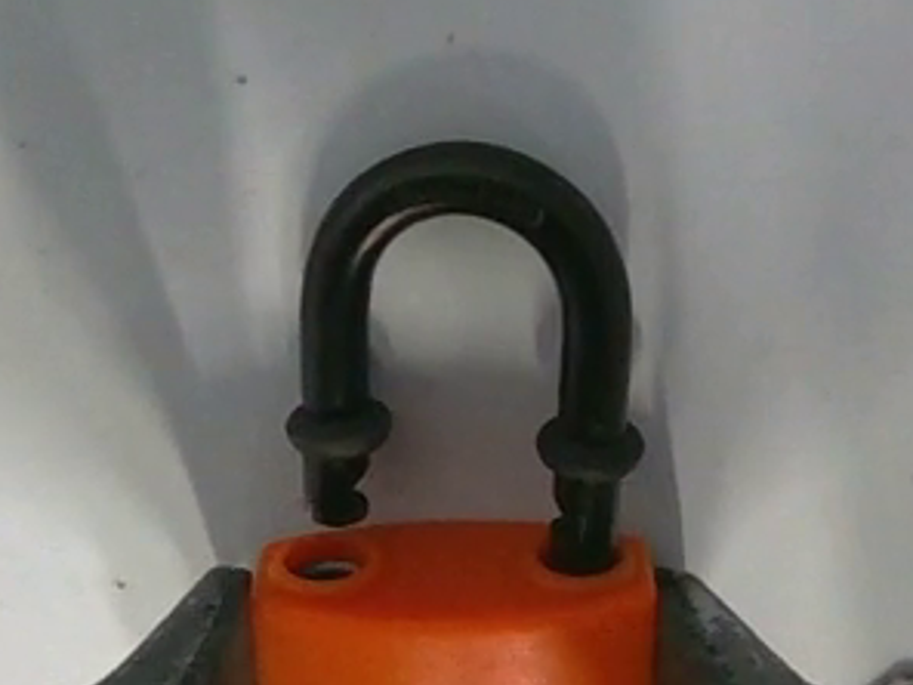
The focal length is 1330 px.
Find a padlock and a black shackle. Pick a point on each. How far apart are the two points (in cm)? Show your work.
Padlock: pixel (445, 631), depth ≈ 12.5 cm
Black shackle: pixel (473, 180), depth ≈ 12.1 cm
Offset in the image plane ≈ 4.2 cm
Depth offset = 12.5 − 12.1 = 0.4 cm
Total distance = √(offset in the image plane² + depth offset²) = √(4.2² + 0.4²) = 4.2 cm
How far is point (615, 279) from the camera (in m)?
0.12
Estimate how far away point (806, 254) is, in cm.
12.7
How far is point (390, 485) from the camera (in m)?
0.14
